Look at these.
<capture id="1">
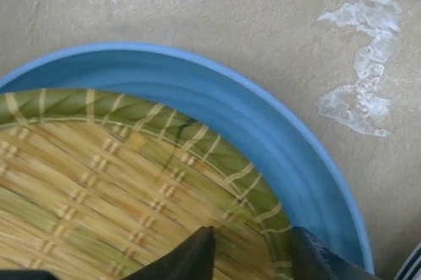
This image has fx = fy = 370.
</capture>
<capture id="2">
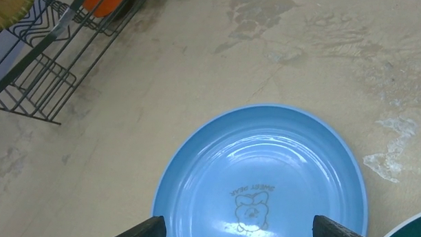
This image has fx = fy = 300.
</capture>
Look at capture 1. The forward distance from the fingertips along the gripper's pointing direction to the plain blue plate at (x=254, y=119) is 30 millimeters.
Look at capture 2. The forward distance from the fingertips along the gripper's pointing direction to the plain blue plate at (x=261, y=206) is 84 millimeters.
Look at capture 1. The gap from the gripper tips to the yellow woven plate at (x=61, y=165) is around 75 millimeters.
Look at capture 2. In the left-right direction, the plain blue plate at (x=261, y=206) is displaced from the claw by 22 millimeters right.
